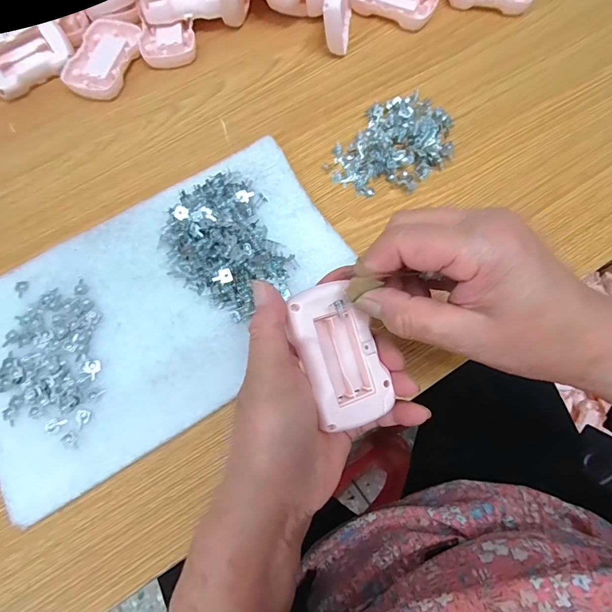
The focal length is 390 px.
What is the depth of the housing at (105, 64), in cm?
39.1
